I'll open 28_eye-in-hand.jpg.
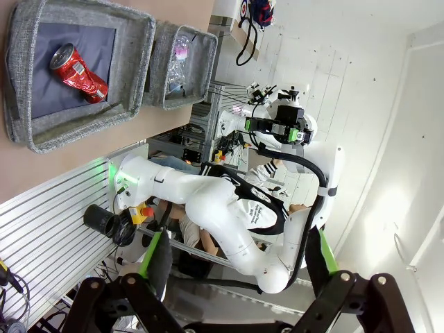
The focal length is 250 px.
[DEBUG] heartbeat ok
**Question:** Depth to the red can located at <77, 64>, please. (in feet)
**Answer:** 1.1 feet

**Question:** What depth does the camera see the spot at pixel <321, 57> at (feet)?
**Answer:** 10.0 feet

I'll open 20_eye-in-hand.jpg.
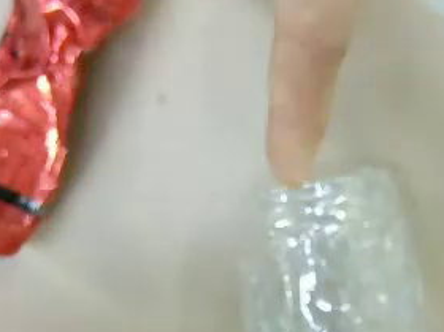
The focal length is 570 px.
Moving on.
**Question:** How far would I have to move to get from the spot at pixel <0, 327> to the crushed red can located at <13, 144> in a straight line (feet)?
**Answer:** 0.3 feet

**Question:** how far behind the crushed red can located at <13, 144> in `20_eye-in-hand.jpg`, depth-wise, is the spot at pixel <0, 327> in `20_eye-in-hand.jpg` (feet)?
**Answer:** 0.2 feet

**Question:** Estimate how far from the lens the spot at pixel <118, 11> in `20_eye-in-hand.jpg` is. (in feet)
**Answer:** 0.7 feet

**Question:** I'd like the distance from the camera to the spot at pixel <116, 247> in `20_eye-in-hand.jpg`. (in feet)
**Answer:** 0.8 feet

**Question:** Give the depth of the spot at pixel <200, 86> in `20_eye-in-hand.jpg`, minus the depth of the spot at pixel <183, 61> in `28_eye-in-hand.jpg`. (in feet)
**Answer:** -1.4 feet

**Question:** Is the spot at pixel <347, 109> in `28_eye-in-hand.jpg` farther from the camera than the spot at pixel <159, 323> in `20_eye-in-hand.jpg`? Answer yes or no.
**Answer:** yes

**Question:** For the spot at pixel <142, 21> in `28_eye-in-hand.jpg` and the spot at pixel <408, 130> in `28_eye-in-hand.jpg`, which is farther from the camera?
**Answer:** the spot at pixel <408, 130> in `28_eye-in-hand.jpg`

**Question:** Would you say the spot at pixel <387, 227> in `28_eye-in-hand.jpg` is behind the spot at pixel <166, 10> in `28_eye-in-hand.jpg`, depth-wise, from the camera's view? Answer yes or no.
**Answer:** yes

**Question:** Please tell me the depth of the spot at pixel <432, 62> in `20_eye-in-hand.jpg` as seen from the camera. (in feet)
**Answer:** 0.7 feet

